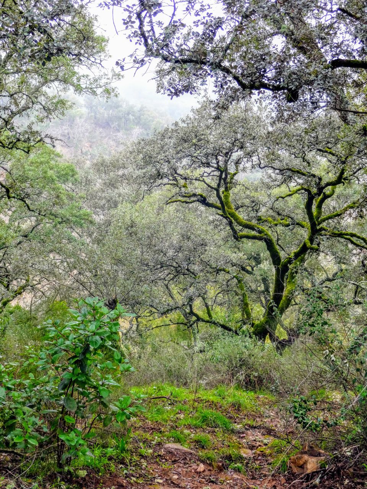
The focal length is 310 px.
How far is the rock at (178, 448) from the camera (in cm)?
389.5
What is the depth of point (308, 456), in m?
3.033
